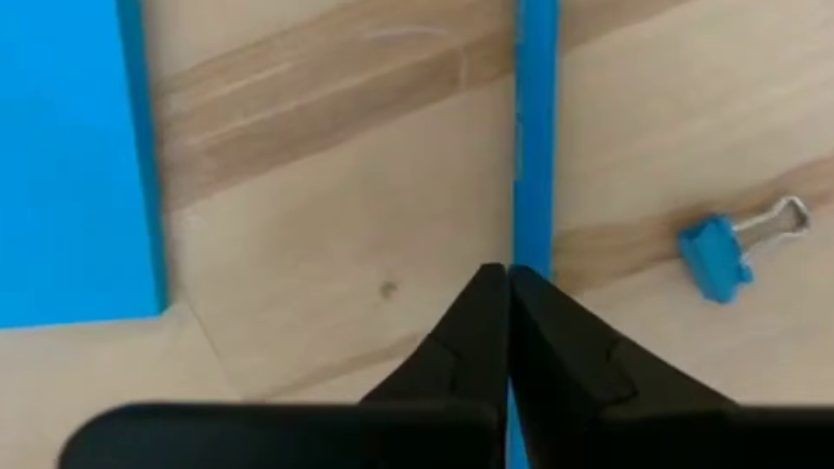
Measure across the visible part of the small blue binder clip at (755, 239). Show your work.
Real span ≈ 2.6 cm
Endpoints: (693, 273), (808, 212)
Span in the image = sqrt((808 - 693)^2 + (273 - 212)^2) = 130 px
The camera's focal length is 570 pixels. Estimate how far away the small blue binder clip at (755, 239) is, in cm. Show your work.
Depth = focal length * real span / span in the image = 570 * 2.6 / 130 = 11.4 cm
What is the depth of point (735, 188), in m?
0.110
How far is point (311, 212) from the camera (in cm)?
11.4
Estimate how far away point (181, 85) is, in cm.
11.0
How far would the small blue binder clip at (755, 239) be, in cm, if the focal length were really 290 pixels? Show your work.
Depth = focal length * real span / span in the image = 290 * 2.6 / 130 = 5.8 cm
